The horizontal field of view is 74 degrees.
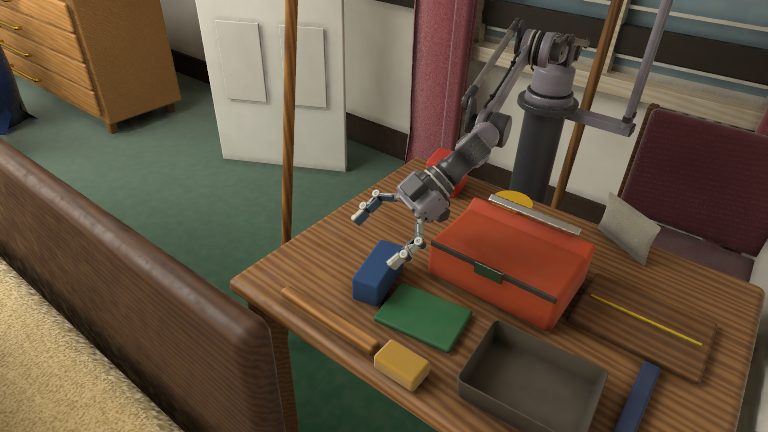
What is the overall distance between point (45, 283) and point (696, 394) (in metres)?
1.630

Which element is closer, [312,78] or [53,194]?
[53,194]

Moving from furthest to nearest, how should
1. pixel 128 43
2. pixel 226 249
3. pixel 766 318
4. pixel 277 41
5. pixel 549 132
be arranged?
pixel 128 43
pixel 277 41
pixel 226 249
pixel 549 132
pixel 766 318

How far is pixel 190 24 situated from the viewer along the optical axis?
12.105 feet

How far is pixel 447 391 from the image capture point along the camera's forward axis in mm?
799

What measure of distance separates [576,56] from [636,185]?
56.3 cm

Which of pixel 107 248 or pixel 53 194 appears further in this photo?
pixel 53 194

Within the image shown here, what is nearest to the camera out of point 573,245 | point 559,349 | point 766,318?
point 559,349

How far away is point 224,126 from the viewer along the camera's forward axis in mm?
2801

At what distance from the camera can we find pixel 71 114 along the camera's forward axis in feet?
11.008

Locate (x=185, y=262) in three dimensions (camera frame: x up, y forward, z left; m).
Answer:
(-0.200, 2.200, 0.854)

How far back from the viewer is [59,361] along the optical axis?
1163mm

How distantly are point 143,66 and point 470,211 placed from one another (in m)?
2.731

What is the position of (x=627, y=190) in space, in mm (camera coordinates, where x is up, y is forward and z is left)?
(85, 1705, -812)

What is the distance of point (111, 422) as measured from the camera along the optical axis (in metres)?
1.044

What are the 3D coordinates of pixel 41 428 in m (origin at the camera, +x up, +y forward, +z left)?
(-0.428, 1.030, 0.690)

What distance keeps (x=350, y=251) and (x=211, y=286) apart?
11.79 inches

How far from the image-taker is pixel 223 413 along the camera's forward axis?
0.988m

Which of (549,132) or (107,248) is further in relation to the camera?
(549,132)

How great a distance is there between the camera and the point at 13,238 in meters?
1.477

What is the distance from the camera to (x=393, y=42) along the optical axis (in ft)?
8.768

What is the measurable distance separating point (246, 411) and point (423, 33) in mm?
1933

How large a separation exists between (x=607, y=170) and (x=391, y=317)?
172.9cm
